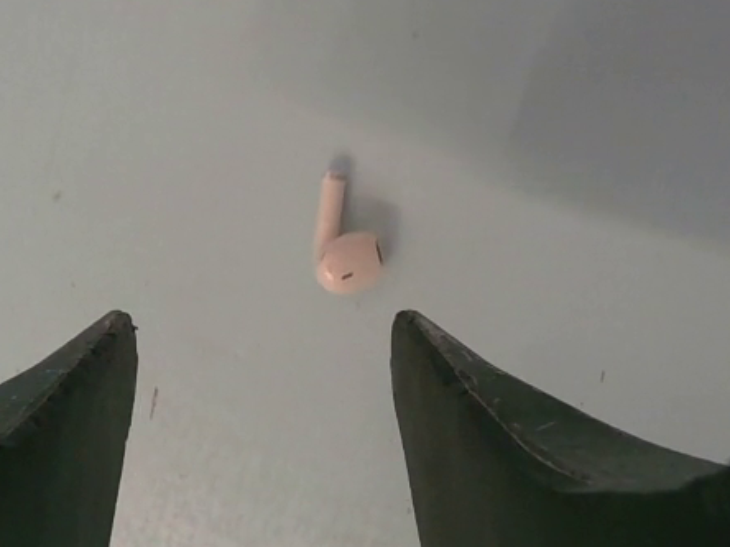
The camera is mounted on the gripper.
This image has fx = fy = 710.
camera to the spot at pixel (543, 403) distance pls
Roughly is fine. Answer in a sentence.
The camera sees the spot at pixel (543, 403) at a depth of 10 centimeters.
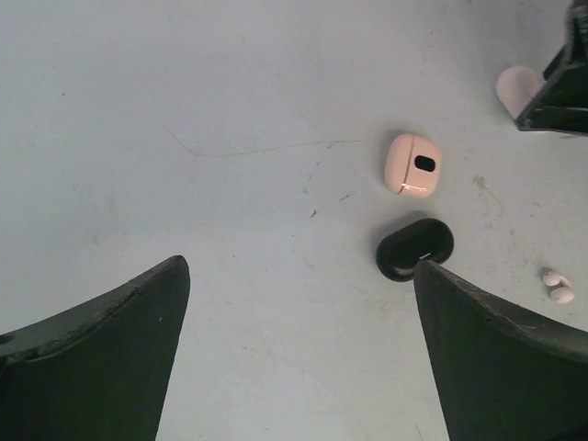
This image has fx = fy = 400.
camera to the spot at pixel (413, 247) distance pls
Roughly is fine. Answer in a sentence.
The camera sees the spot at pixel (413, 247) at a depth of 31 centimeters.
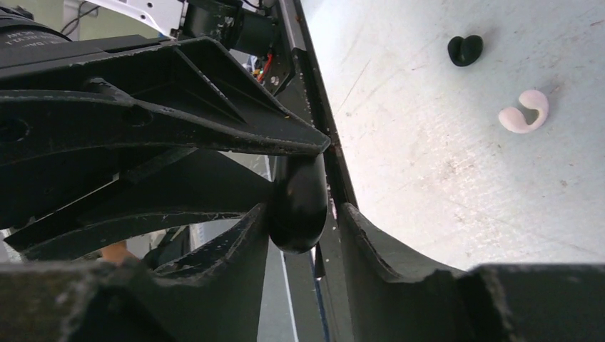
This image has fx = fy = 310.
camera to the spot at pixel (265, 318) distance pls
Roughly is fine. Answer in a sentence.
The camera sees the spot at pixel (265, 318) at a depth of 45 centimeters.
